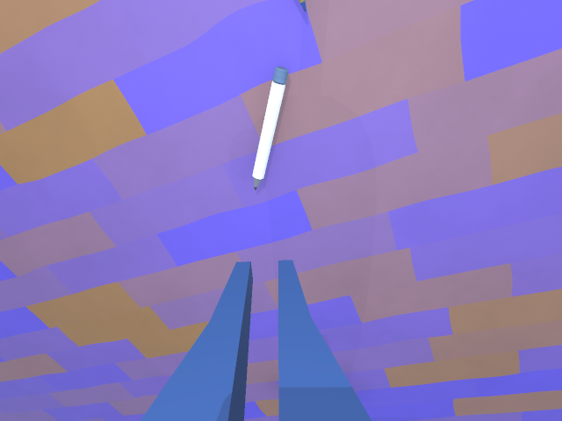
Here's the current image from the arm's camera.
1. In this picture, how far from the camera is the pen at (270, 123) in cm?
Approximately 22 centimeters
2. Camera distance of the spot at (277, 316) in cm?
Approximately 34 centimeters
3. how far away is the spot at (554, 136) from the camera in this shot
Give it in cm.
Approximately 22 centimeters
4. Is the spot at (443, 378) or the spot at (405, 12) the nearer one?
The spot at (405, 12)
